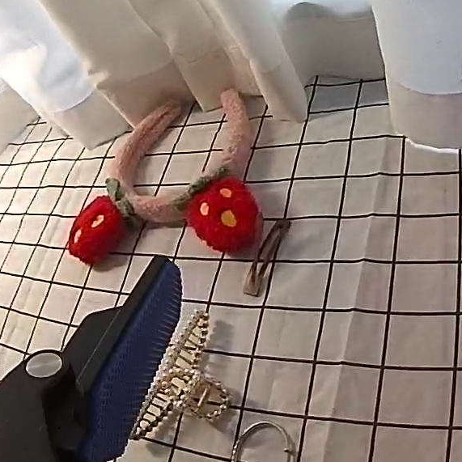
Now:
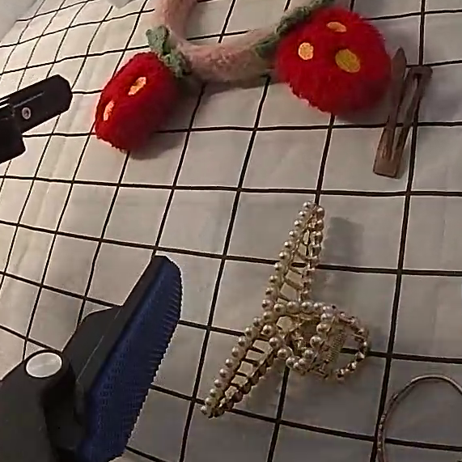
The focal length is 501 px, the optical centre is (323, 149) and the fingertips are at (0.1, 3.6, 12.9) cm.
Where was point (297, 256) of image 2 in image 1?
[189, 343]
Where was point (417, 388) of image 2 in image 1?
[257, 430]
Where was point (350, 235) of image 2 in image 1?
[225, 331]
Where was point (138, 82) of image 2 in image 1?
[98, 219]
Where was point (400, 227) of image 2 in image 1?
[255, 328]
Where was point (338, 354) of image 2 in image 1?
[210, 405]
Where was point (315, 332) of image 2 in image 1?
[197, 390]
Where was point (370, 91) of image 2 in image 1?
[243, 239]
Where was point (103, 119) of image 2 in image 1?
[74, 241]
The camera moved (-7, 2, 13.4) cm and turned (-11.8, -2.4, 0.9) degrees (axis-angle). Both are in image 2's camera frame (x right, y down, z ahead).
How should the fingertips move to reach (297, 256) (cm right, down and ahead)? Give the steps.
Same point in image 1: (189, 343)
Lens distortion: too large to triangulate
Depth ≈ 22.9 cm
Right of the camera = (x − centre x) × depth ÷ focal length = (297 − 323) × 22.9 ÷ 501 = -1.2 cm
Down from the camera = (y − centre y) × depth ÷ focal length = (256 − 149) × 22.9 ÷ 501 = 4.9 cm
Offset = (right, down, depth) − fingertips = (-1.2, 4.9, 22.9) − (0.1, 3.6, 12.9) = (-1.3, 1.3, 10.0) cm
Would closing now pinch that exact spot? no
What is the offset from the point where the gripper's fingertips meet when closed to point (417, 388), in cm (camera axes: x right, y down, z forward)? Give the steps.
Same point in image 1: (257, 430)
Lens distortion: too large to triangulate
Depth ≈ 19.9 cm
Right of the camera ≈ 4.1 cm
Down from the camera ≈ 10.5 cm
Offset = (right, down, depth) − fingertips = (4.1, 10.5, 19.9) − (0.1, 3.6, 12.9) = (4.0, 6.9, 7.0) cm
Would closing now pinch that exact spot? no
